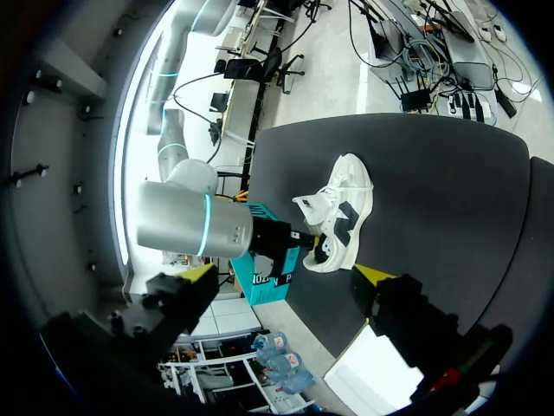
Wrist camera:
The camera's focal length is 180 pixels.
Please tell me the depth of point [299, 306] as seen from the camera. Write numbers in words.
two feet
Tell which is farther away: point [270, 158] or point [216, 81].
point [216, 81]
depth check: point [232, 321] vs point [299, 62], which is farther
point [232, 321]
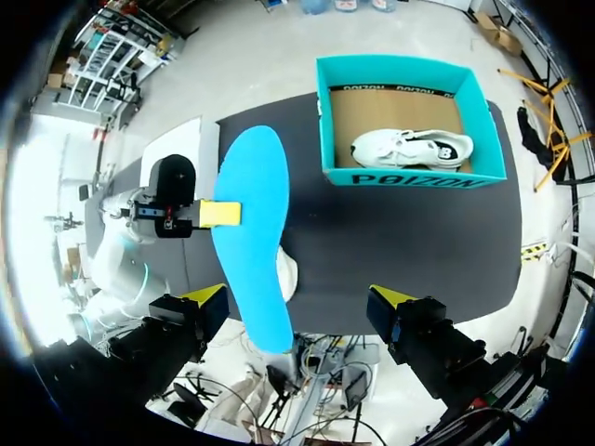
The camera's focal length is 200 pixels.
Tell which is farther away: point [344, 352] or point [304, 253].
point [344, 352]
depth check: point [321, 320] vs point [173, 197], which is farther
point [321, 320]
